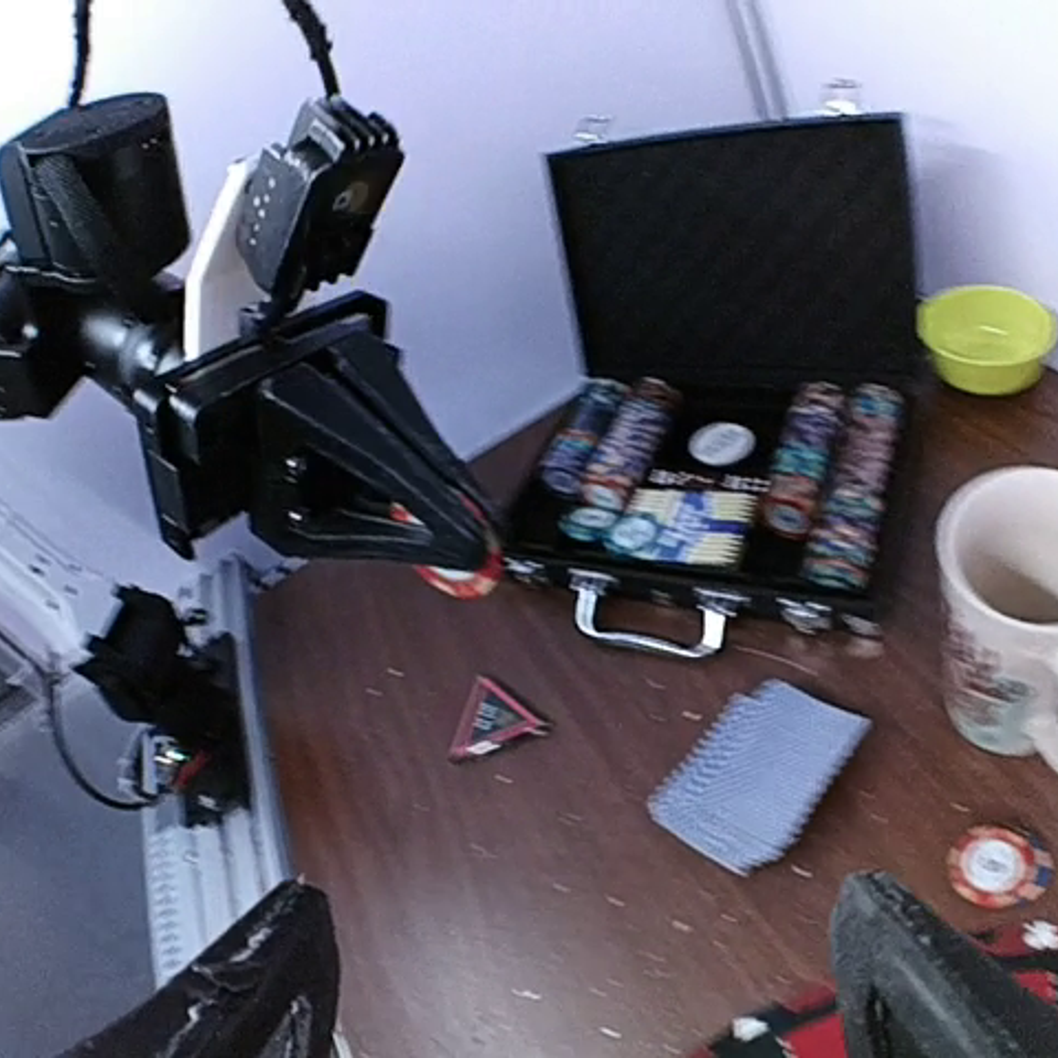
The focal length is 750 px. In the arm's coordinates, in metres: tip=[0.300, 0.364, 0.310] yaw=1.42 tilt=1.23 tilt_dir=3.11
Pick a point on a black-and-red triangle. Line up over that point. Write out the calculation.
Black-and-red triangle: pixel (497, 717)
Where the gripper would land: (784, 1054)
Gap right in the image ~ -0.158 m
Gap up in the image ~ 0.234 m
Image right, in the arm's axes = (cos(yaw), sin(yaw)) = (cos(1.42), sin(1.42)) = (0.150, 0.989)
Image up, in the arm's axes = (-sin(yaw), cos(yaw)) = (-0.989, 0.150)
Move = gap right * image right + gap up * image up = -0.158 * (0.150, 0.989) + 0.234 * (-0.989, 0.150) = (-0.255, -0.121) m
New position = tip + move = (0.300, 0.364) + (-0.255, -0.121) = (0.045, 0.243) m
Distance to move = sqrt((-0.255)**2 + (-0.121)**2) = 0.282 m
Lined up to begin with (within 0.02 m)? 0.282 >= 0.02, so no
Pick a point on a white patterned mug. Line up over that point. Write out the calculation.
White patterned mug: pixel (1039, 549)
Where the gripper would land: (784, 1054)
Gap right in the image ~ 0.174 m
Gap up in the image ~ 0.189 m
Image right, in the arm's axes = (cos(yaw), sin(yaw)) = (cos(1.42), sin(1.42)) = (0.150, 0.989)
Image up, in the arm's axes = (-sin(yaw), cos(yaw)) = (-0.989, 0.150)
Move = gap right * image right + gap up * image up = 0.174 * (0.150, 0.989) + 0.189 * (-0.989, 0.150) = (-0.161, 0.200) m
New position = tip + move = (0.300, 0.364) + (-0.161, 0.200) = (0.139, 0.564) m
Distance to move = sqrt((-0.161)**2 + 0.200**2) = 0.257 m
Lined up to begin with (within 0.02 m)? 0.257 >= 0.02, so no
